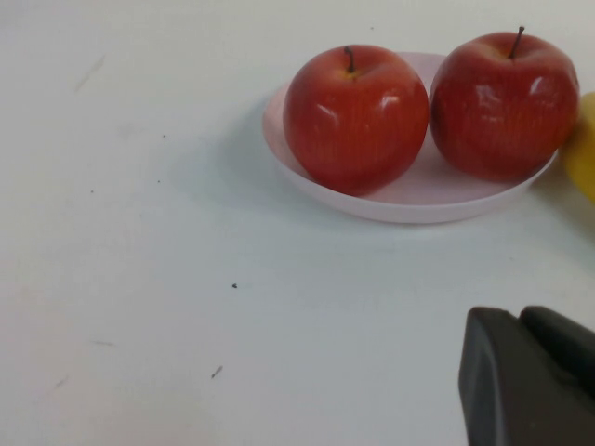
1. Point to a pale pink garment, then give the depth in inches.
Can't see any pale pink garment
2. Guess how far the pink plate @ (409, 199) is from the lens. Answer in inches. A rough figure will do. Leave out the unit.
13
